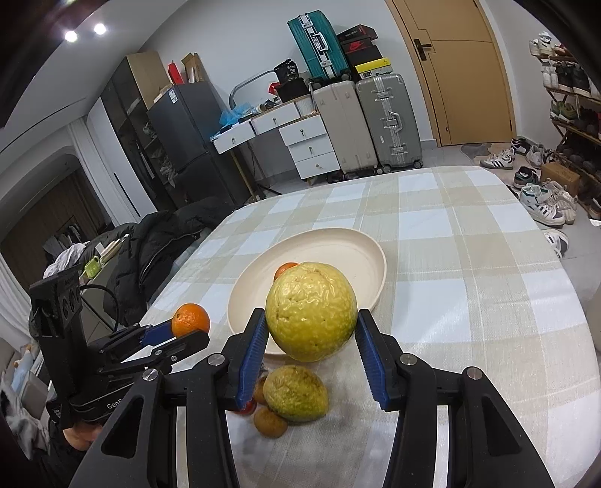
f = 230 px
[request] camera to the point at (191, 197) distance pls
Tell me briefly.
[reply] About 2.33 m from the camera.
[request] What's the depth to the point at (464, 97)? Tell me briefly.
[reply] Somewhere near 1.39 m.
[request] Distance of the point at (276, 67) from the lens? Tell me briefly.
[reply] Approximately 1.36 m.
